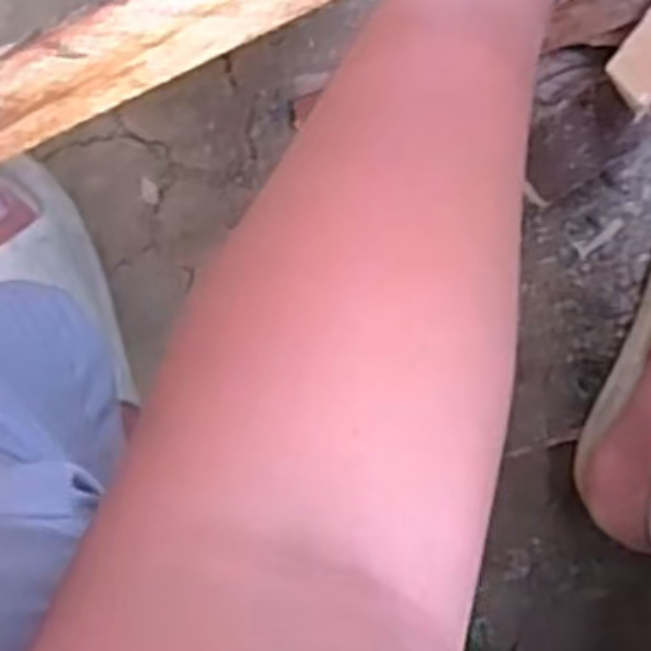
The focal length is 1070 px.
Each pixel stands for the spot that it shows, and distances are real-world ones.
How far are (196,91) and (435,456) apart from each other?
1.451ft

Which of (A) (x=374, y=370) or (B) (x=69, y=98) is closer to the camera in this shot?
(A) (x=374, y=370)

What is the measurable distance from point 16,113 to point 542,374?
393 millimetres

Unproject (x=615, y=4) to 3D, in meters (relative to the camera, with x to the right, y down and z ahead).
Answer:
(0.176, -0.193, 0.623)

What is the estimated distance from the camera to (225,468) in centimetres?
23.6

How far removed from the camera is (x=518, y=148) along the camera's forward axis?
0.33 metres

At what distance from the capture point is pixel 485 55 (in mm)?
324

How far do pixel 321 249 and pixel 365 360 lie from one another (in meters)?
0.04

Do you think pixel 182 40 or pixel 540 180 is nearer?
pixel 182 40

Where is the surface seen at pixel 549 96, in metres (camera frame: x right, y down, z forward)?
(0.143, -0.146, 0.669)

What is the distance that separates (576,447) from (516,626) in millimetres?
123

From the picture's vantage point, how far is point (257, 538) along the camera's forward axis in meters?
0.23

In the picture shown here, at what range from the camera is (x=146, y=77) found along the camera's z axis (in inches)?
17.58

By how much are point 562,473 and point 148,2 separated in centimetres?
43.7

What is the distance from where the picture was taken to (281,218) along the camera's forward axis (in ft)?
0.93

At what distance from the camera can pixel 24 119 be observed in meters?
0.45

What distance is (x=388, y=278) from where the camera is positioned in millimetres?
264

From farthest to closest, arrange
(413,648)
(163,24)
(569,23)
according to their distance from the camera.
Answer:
(569,23), (163,24), (413,648)

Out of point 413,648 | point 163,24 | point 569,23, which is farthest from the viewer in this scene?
point 569,23

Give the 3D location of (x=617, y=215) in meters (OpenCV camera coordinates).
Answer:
(0.191, -0.072, 0.692)

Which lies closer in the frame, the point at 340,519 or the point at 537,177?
the point at 340,519

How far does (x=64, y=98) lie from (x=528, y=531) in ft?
1.45

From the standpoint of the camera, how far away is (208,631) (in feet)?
0.69
